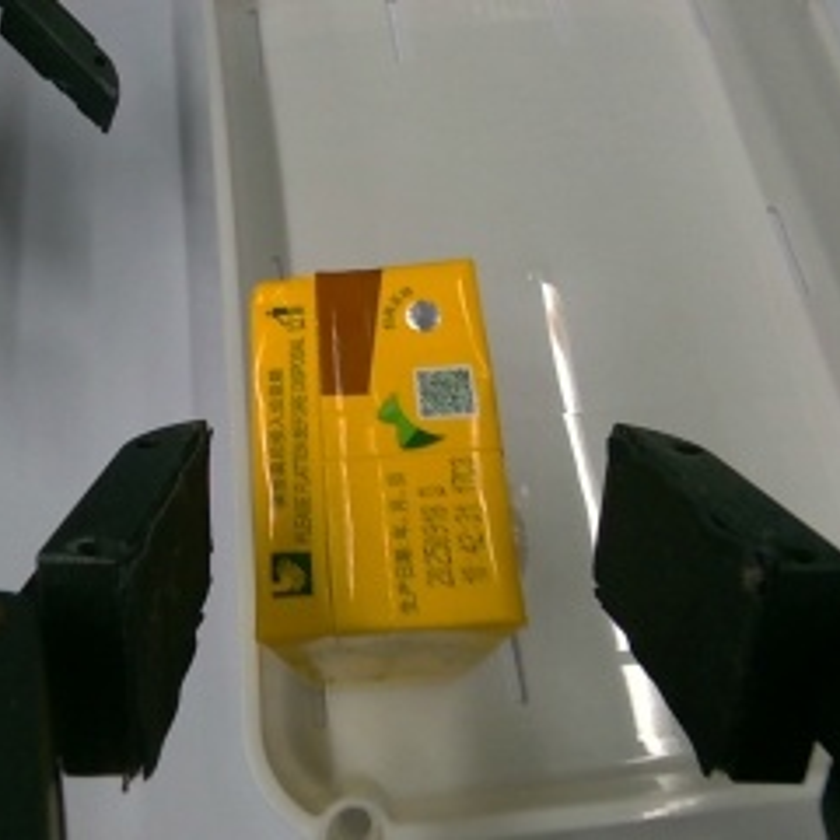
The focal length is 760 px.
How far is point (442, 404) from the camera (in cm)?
12.4
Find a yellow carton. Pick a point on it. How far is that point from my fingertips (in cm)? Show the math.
Where the fingertips would meet: pixel (391, 464), depth ~ 11.2 cm
Yellow carton: pixel (386, 568), depth ~ 11.4 cm
Ahead = object depth - fingertip depth = 11.4 - 11.2 = 0.2 cm
Right of the fingertips ~ -0.1 cm
Down from the fingertips ~ 1.6 cm
Distance = sqrt(ahead**2 + right**2 + down**2) = sqrt(0.2**2 + (-0.1)**2 + 1.6**2) = 1.6 cm
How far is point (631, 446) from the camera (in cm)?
9.3
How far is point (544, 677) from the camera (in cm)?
20.9
